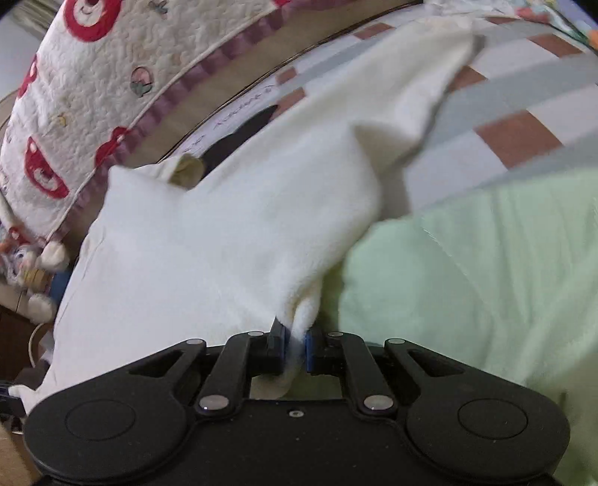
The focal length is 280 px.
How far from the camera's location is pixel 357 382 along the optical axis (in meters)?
0.06

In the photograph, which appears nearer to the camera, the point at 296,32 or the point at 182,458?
the point at 182,458

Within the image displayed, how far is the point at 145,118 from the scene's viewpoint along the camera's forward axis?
21.43 inches

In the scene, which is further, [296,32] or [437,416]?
[296,32]

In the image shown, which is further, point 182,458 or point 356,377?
point 356,377

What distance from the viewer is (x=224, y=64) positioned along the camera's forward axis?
1.584 ft

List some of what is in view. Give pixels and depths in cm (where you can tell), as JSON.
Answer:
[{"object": "stuffed toy", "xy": [33, 269]}, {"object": "pale green sheet", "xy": [467, 280]}, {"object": "checked blanket", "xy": [523, 111]}, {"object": "bear-print quilt", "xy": [93, 93], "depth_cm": 43.5}]

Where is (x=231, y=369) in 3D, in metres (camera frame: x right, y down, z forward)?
(-0.019, 0.030, 0.069)

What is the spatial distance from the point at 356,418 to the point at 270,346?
47mm

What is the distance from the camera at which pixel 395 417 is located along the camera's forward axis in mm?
52

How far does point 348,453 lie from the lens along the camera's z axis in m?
0.04

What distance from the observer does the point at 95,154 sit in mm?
516

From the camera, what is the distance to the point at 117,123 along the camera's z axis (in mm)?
512

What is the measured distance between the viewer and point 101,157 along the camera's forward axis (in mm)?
529

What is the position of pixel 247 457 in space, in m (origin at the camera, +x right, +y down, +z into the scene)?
(-0.010, 0.036, 0.040)

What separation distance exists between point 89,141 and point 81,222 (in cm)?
21.8

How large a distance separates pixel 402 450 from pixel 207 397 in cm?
4.3

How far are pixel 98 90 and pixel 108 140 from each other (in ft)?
0.46
